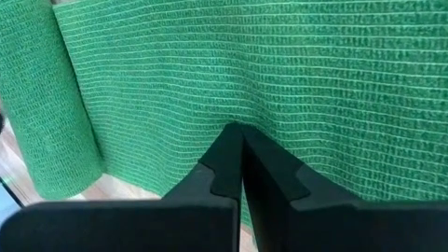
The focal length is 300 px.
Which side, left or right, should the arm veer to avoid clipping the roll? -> Right.
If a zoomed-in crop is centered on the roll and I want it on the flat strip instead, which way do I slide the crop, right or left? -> Right.
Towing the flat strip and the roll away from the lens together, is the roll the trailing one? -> No.
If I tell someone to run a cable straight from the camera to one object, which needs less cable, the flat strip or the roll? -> The flat strip.
